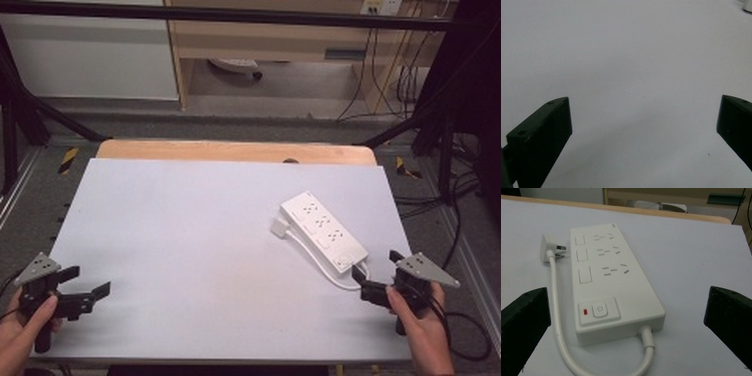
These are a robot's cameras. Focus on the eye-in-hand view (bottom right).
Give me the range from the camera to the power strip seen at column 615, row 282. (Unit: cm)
19.4cm
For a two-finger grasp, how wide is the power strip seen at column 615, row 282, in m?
0.083m
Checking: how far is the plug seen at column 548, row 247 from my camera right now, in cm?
24.9cm
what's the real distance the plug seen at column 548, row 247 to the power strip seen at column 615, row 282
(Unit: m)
0.122m
